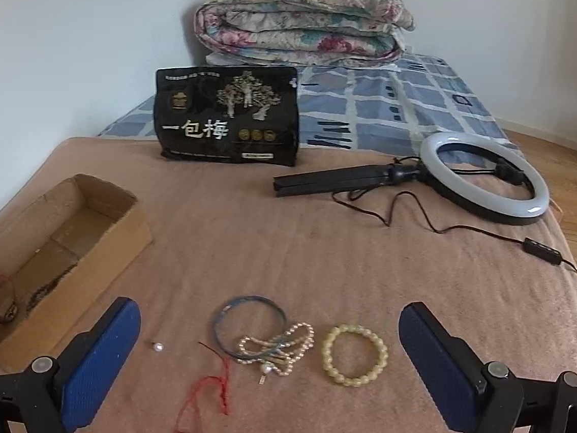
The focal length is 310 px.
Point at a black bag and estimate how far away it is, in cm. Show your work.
Pixel: (212, 113)
Edge pixels: (225, 162), (226, 66)
Size in pixels = √((226 − 225)² + (162 − 66)²) = 96 px
Real size ≈ 15.0 cm
Distance from the camera = focal length × real size / size in pixels = 310 × 15.0 / 96 = 48.4 cm
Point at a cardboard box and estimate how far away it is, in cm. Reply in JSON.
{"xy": [85, 230], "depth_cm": 39.0}
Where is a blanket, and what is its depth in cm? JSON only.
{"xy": [319, 21], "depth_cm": 88.6}
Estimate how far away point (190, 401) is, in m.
0.22
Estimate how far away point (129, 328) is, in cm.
9.6
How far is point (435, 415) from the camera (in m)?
0.19
